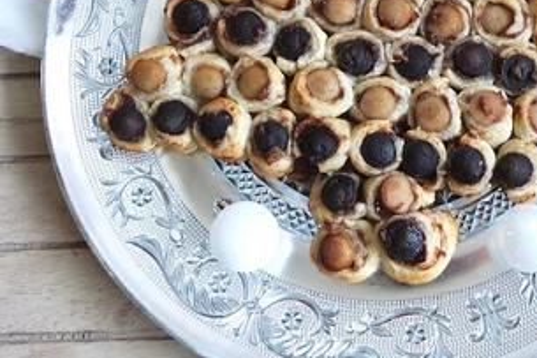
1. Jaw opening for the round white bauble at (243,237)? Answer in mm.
31 mm
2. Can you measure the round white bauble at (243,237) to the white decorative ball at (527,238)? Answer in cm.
12.8 cm
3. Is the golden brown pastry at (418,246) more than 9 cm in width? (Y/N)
N
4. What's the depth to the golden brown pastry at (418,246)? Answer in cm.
70.4 cm
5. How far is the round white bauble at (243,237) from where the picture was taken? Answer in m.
0.712 m
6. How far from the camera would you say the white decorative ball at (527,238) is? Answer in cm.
71.4 cm
